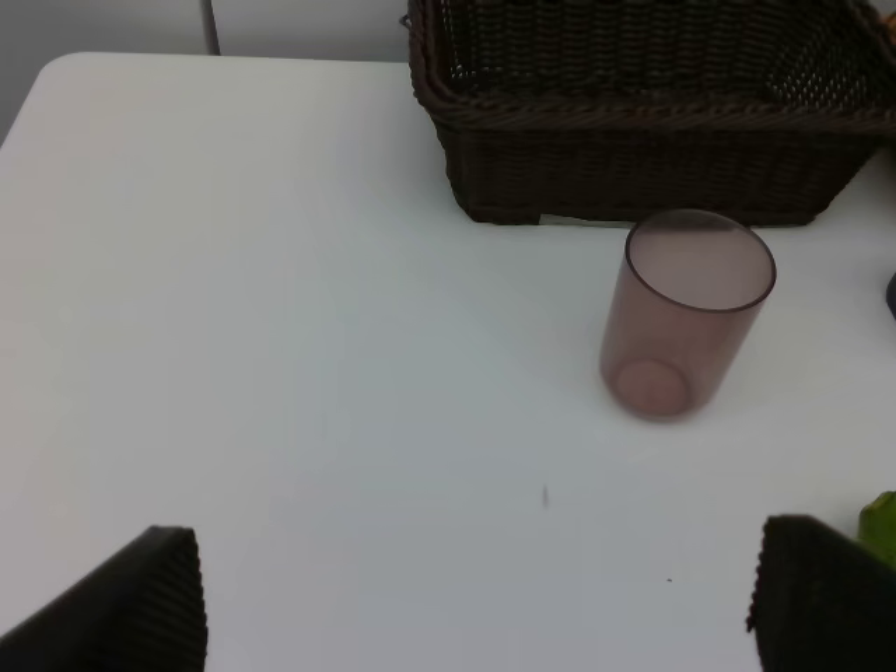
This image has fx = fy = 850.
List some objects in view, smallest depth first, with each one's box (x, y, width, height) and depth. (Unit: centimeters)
- pink translucent cup: [601, 210, 176, 210]; 42.5 cm
- dark brown wicker basket: [409, 0, 487, 225]; 45.6 cm

